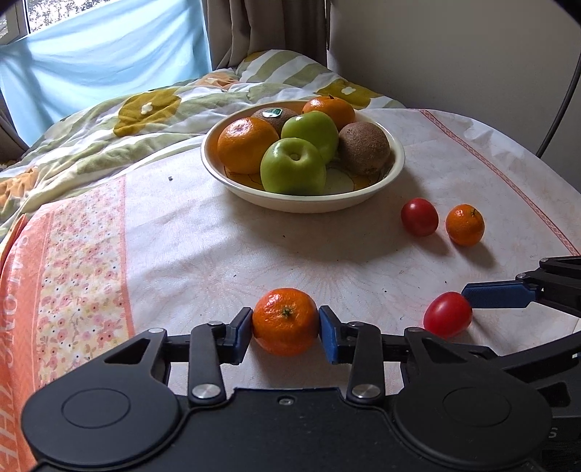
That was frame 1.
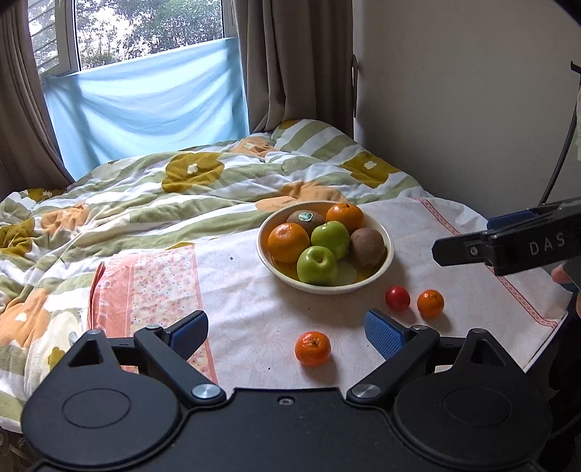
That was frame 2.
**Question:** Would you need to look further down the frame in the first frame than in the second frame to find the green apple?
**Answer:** no

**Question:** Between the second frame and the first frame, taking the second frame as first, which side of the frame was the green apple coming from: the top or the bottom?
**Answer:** the bottom

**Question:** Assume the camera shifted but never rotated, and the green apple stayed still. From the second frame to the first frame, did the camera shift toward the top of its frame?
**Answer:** no

